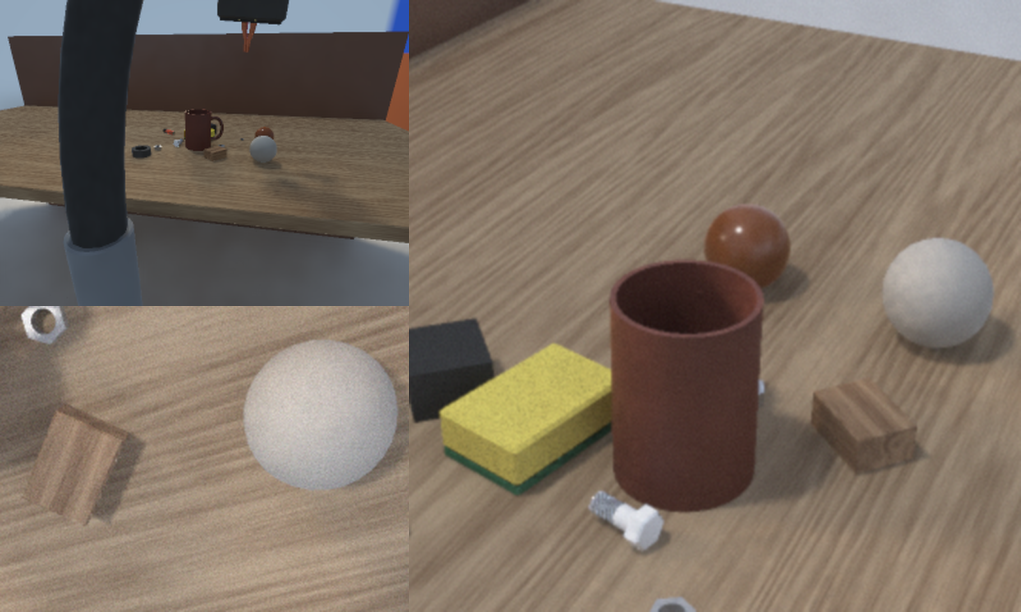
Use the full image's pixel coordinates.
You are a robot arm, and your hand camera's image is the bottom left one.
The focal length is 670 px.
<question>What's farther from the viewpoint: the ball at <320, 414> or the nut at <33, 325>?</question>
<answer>the nut</answer>
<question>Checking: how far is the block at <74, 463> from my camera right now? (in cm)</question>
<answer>around 32.9 cm</answer>
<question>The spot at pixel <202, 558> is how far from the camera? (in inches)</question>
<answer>around 14.4 in</answer>
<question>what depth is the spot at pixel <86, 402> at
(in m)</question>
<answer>around 0.346 m</answer>
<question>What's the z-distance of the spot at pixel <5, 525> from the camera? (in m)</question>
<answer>around 0.362 m</answer>
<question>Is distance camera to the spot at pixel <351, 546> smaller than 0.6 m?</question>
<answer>yes</answer>
